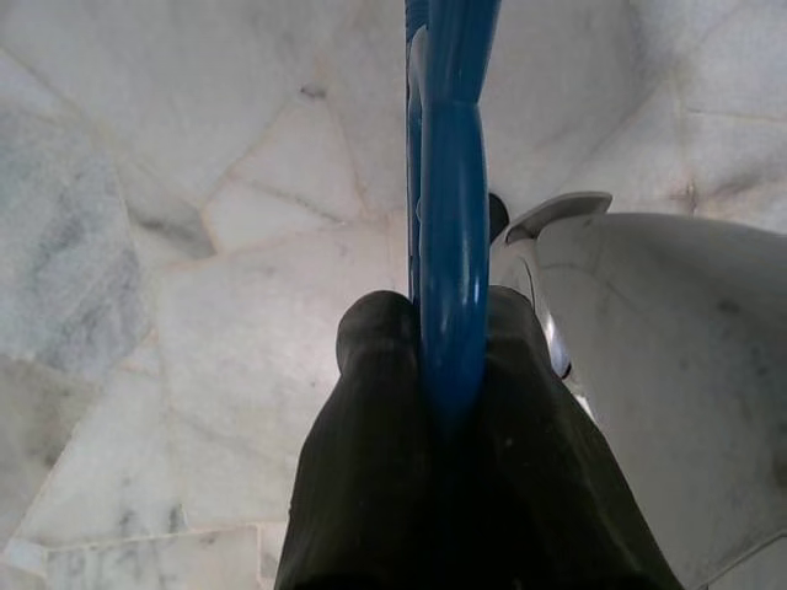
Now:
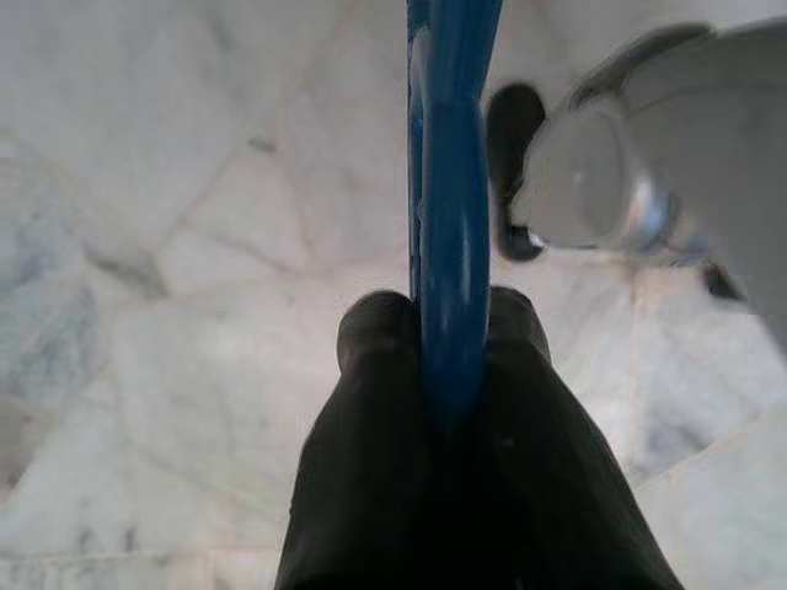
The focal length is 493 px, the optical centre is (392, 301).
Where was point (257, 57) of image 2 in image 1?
[309, 0]
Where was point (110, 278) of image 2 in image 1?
[154, 238]
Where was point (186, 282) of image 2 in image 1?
[233, 238]
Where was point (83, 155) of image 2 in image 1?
[127, 111]
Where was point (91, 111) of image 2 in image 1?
[138, 63]
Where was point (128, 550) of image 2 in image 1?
[172, 530]
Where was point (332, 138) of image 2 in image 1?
[385, 80]
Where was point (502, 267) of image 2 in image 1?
hidden
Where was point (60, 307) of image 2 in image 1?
[102, 272]
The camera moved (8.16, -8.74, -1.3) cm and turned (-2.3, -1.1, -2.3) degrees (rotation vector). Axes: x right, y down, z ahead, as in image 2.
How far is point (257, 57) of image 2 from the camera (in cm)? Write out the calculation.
Same point in image 1: (309, 0)
Lens distortion: small
With the camera's turn undone = (309, 0) rotated by (2.3, 1.1, 2.3) degrees = (329, -30)
Parallax in y = -30 - 57 = -87 px
Pixels from centre = -30 - 301 = -331 px
Depth = (focal length · move down - pixels from centre · move ahead) / parallax = (493 · (-8.74) - (-331) · (-1.3)) / (-87) = (-4308.82 - 430.3) / (-87) = -4739.12 / (-87) = 54.5 cm
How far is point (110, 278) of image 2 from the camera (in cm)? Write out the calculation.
Same point in image 1: (154, 238)
Lens distortion: small
With the camera's turn undone = (154, 238) rotated by (2.3, 1.1, 2.3) degrees = (167, 209)
Parallax in y = 209 - 278 = -69 px
Pixels from centre = 209 - 301 = -92 px
Depth = (focal length · move down - pixels from centre · move ahead) / parallax = (493 · (-8.74) - (-92) · (-1.3)) / (-69) = (-4308.82 - 119.6) / (-69) = -4428.42 / (-69) = 64.2 cm
